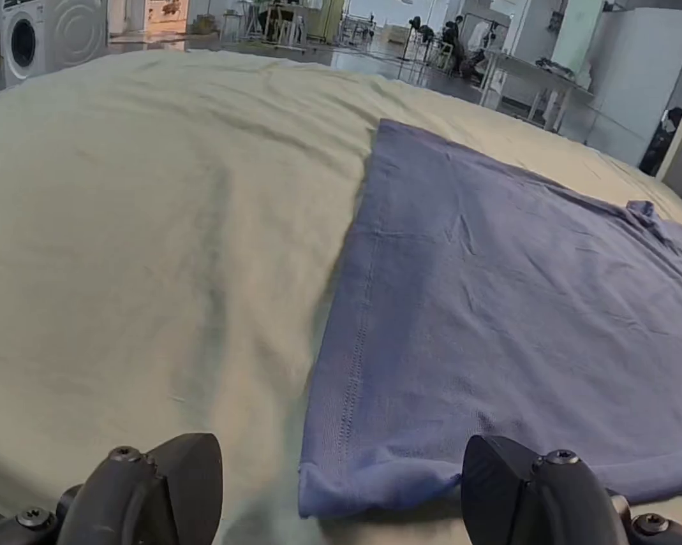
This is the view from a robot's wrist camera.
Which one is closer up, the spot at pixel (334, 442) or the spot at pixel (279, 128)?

The spot at pixel (334, 442).

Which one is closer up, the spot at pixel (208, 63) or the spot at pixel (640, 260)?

The spot at pixel (640, 260).

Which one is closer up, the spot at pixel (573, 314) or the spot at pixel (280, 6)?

The spot at pixel (573, 314).

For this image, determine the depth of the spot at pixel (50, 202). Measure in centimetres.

23.1 centimeters.

